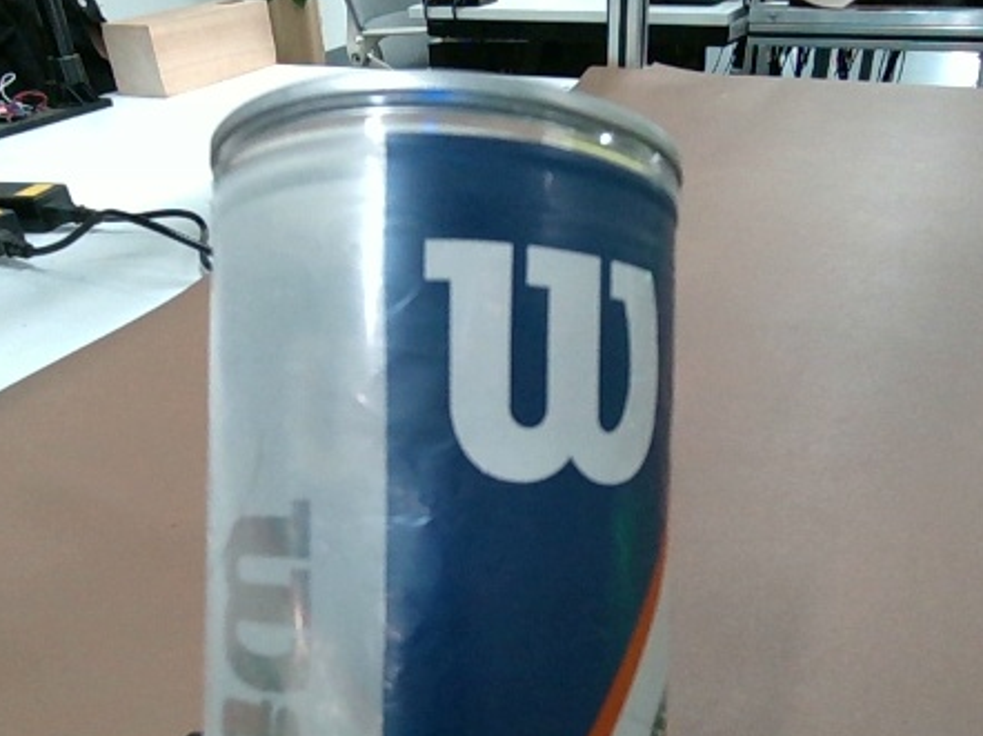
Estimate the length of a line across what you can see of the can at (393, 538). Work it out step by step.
True size ~ 6.3 cm
Opposite edges: (210, 536), (663, 541)
Size in pixels = sqrt((663 - 210)**2 + (541 - 536)**2) = 453 px
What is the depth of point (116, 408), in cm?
47.1
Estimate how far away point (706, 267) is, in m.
0.586
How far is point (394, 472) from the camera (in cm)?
10.4
